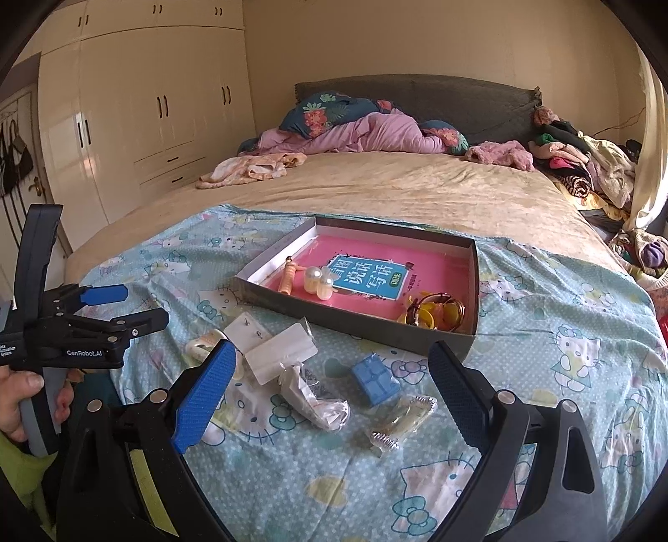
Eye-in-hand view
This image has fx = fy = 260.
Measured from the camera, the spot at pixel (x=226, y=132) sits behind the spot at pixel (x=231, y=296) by 194 cm.
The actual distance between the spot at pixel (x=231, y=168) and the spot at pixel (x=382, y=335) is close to 112 cm.
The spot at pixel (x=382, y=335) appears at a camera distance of 26 cm.
